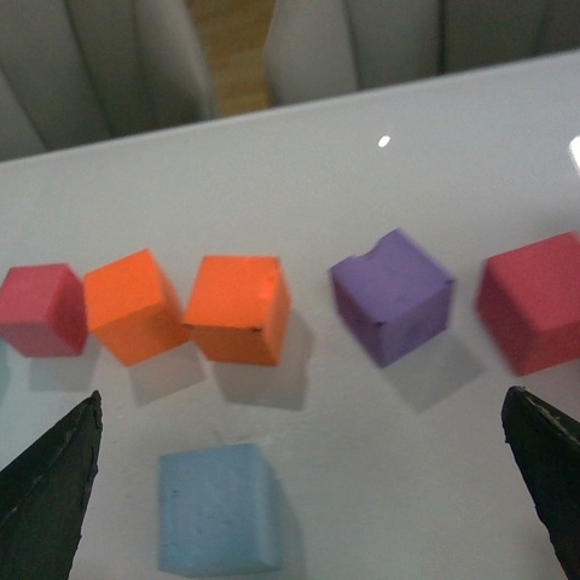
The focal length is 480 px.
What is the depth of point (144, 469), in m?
0.358
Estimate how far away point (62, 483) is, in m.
0.081
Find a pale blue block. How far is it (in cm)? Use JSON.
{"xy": [219, 502], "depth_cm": 26.6}
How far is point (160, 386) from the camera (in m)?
0.396
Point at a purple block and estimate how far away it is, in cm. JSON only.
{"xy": [393, 290], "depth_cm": 31.6}
